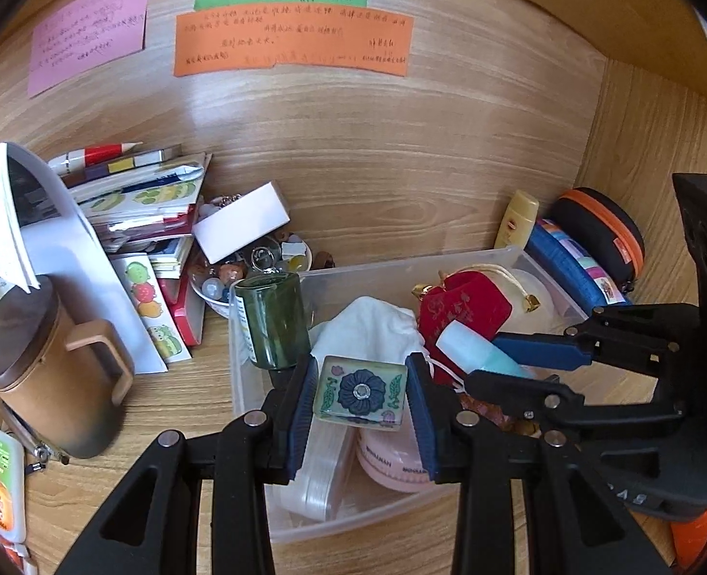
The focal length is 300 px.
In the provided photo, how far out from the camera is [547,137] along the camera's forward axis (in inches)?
11.71

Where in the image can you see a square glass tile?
(362, 392)

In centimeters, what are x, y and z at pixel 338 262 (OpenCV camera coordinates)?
(-1.8, -2.9, 33.8)

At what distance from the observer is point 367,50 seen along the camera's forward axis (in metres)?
0.201

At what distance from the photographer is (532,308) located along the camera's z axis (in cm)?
17.0

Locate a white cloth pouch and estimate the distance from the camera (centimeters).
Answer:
(368, 328), 18.2 centimeters

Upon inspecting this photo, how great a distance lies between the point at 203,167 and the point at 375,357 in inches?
6.93

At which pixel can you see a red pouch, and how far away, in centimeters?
[465,313], 17.3 centimeters

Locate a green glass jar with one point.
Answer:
(272, 325)

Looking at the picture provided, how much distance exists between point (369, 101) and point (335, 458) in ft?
0.904

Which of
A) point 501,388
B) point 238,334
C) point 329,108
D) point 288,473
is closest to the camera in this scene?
point 288,473

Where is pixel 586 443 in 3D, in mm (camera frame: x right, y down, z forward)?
(85, 58, 72)

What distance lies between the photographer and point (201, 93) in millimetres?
188

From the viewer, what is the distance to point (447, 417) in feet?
0.259

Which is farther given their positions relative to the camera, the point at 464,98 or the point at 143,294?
the point at 464,98

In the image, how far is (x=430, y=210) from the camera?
1.093 ft

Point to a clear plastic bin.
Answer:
[518, 260]

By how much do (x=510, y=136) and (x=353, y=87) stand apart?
0.660 ft

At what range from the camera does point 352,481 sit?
0.165m

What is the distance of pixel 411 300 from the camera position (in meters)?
0.252

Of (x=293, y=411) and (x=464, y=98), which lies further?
(x=464, y=98)

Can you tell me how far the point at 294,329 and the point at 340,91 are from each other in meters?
0.207
